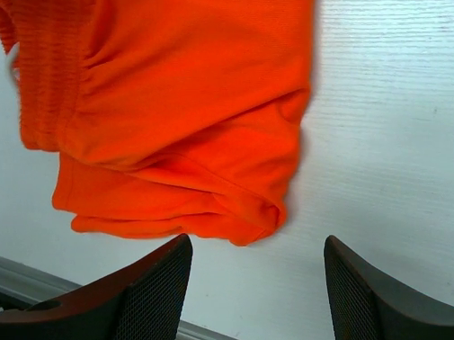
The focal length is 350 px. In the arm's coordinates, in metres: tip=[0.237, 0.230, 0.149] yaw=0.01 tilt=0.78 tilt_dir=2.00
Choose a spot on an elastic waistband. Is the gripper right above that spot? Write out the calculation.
Elastic waistband: pixel (36, 14)
Spot straight below the gripper: (331, 198)
Offset right in the picture: about -0.207 m
Offset up in the picture: about 0.133 m
Picture right, in the arm's axes = (cos(yaw), sin(yaw)) = (cos(0.01), sin(0.01)) = (1.000, 0.010)
Picture up, in the arm's axes = (-sin(yaw), cos(yaw)) = (-0.010, 1.000)
Move = offset right * picture right + offset up * picture up = -0.207 * (1.000, 0.010) + 0.133 * (-0.010, 1.000) = (-0.208, 0.131) m
Target = tip + move = (0.237, 0.230) + (-0.208, 0.131) = (0.029, 0.361) m
Length of the move = sqrt((-0.208)^2 + 0.131^2) = 0.246 m
Lined up (within 0.02 m)? 0.246 >= 0.02, so no
